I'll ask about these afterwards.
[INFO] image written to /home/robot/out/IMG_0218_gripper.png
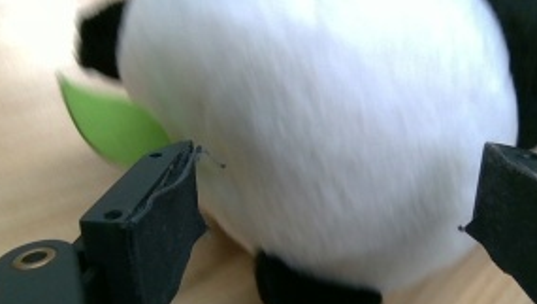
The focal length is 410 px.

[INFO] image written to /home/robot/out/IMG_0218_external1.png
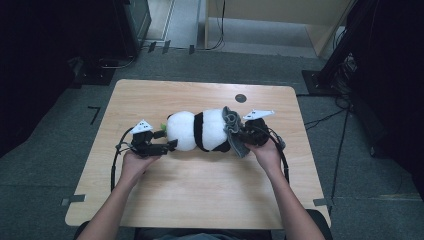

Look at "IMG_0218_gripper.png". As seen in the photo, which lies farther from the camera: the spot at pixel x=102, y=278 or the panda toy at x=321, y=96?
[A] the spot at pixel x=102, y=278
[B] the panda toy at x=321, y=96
[B]
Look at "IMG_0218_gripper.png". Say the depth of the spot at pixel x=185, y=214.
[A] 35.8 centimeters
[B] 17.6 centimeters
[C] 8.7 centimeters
[C]
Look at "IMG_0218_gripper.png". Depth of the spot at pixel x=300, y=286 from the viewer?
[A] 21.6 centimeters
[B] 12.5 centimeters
[B]
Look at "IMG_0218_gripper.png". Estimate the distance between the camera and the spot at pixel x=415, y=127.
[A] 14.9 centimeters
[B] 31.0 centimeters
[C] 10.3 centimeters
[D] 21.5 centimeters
[C]
